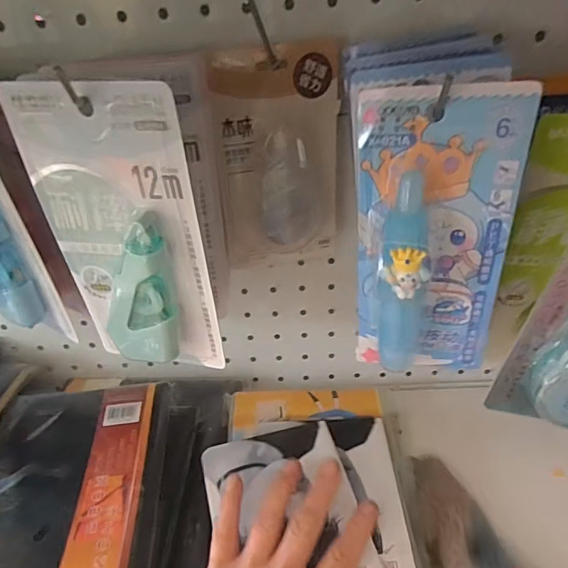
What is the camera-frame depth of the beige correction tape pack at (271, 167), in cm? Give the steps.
Edges: (277, 45), (300, 260)
Real span parallel to the image plane ≈ 14.2 cm
Span in pixels = √((300 − 277)² + (260 − 45)²) = 216 px
Focal length ≈ 480 px
Distance from the camera = focal length × real span ÷ span in pixels = 480 × 14.2 ÷ 216 = 31.6 cm
